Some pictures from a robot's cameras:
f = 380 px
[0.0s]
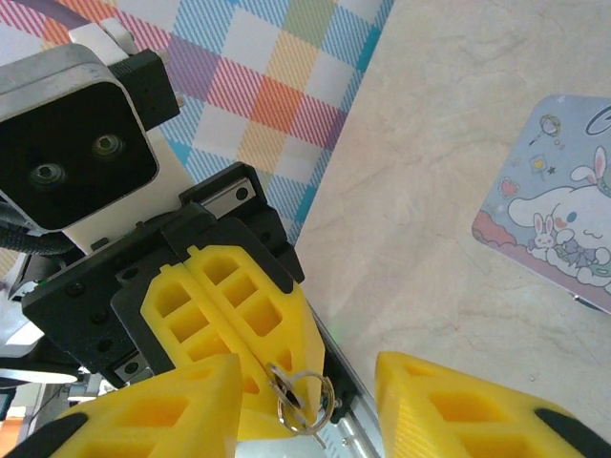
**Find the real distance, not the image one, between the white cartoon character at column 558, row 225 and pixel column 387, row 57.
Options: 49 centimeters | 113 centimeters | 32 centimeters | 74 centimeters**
49 centimeters

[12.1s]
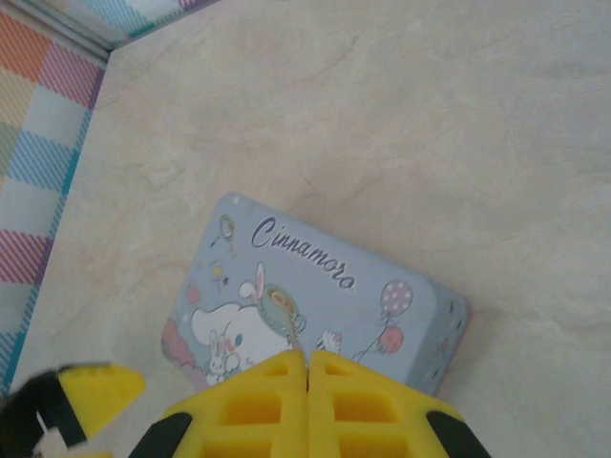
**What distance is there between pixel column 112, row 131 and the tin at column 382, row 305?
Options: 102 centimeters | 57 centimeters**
57 centimeters

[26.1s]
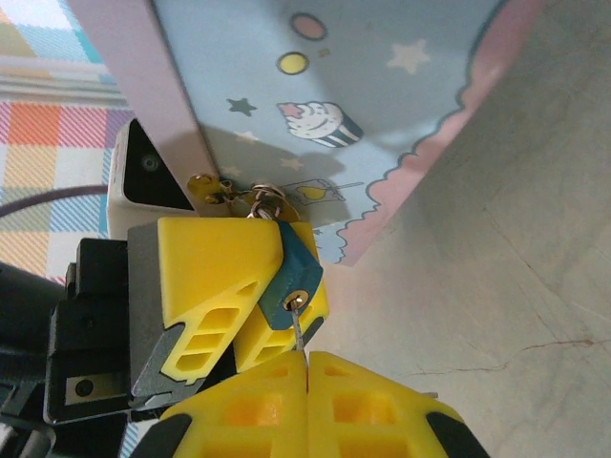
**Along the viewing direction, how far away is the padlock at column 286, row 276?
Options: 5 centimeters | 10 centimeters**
10 centimeters

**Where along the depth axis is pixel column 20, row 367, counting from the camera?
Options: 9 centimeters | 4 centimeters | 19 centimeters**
19 centimeters

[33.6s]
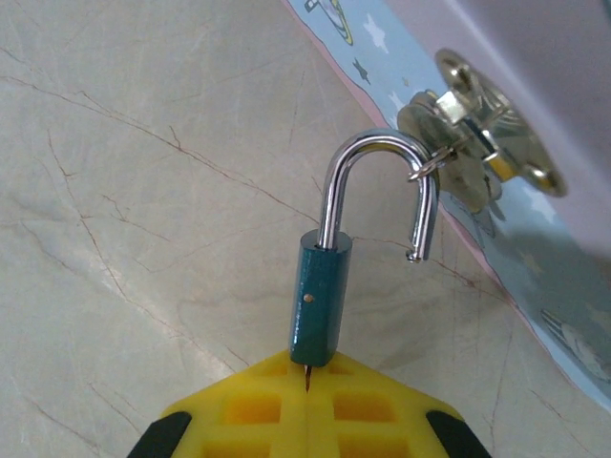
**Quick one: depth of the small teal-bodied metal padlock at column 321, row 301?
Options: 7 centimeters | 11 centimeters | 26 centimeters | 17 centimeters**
7 centimeters

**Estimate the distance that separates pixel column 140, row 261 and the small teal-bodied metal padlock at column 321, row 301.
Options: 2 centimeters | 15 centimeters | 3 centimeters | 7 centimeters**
7 centimeters

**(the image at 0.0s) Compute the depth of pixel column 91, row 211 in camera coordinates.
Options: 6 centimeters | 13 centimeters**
13 centimeters

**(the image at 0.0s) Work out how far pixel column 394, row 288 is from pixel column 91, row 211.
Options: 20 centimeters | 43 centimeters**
43 centimeters

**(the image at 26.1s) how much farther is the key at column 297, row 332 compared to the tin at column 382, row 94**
4 centimeters

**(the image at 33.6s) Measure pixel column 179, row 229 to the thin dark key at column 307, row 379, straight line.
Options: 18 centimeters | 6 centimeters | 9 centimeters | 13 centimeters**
6 centimeters

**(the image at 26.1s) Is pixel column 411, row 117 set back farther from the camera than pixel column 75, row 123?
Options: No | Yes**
No

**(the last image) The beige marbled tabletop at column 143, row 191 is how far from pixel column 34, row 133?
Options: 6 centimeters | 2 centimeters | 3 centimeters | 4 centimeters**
4 centimeters

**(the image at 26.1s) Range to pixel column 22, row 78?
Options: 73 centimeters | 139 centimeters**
73 centimeters

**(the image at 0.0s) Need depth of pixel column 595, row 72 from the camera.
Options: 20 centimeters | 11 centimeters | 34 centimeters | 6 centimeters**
34 centimeters

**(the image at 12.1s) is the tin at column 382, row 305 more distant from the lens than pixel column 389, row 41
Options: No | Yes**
No

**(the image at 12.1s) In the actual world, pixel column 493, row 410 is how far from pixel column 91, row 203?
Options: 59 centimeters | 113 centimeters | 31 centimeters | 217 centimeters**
59 centimeters

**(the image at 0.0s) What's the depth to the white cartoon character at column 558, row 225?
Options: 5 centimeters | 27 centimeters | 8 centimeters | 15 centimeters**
27 centimeters

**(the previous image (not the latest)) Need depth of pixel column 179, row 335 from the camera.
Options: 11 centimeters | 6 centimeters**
11 centimeters

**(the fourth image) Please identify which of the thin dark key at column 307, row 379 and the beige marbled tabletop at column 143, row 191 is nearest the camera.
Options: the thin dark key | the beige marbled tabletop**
the thin dark key

